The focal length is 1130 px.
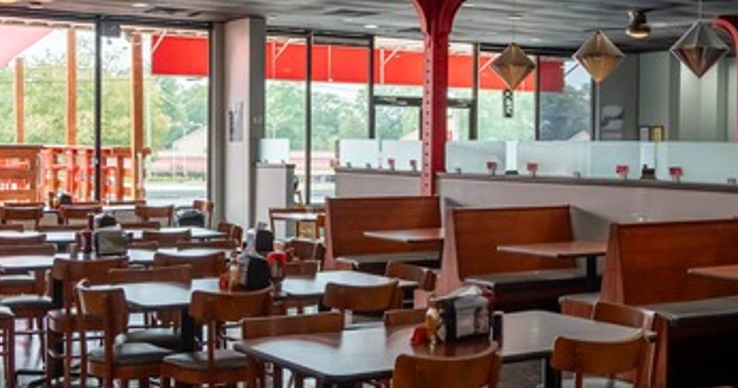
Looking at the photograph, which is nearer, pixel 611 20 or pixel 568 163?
pixel 568 163

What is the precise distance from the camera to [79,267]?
651cm

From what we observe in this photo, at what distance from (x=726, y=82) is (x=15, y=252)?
1382cm

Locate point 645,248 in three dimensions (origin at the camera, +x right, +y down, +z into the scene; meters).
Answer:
(1.81, 0.36, 7.32)

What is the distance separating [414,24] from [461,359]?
12636mm

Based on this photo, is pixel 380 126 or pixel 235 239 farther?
pixel 380 126

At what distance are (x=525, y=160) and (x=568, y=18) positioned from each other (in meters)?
4.69

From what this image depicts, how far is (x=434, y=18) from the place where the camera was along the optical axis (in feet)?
38.4

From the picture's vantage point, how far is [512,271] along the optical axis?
888 cm

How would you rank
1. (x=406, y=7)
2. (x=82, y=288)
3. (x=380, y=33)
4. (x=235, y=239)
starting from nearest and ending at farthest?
(x=82, y=288) → (x=235, y=239) → (x=406, y=7) → (x=380, y=33)

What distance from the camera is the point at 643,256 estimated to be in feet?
23.9

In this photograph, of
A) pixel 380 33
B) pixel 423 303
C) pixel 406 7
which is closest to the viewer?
pixel 423 303

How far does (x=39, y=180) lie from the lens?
15235mm

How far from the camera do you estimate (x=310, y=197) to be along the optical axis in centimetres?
1732

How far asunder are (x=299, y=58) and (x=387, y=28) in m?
1.42

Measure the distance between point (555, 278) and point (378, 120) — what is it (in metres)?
9.61

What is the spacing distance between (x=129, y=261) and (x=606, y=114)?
13.4m

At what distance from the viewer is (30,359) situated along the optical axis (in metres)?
8.55

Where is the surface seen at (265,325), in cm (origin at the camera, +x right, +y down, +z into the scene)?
(-43, 55, 480)

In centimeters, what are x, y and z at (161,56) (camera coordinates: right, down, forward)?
(-290, -194, 1611)

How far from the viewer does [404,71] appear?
1816 cm

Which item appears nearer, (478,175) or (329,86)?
(478,175)

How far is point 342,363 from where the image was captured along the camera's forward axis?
418 centimetres
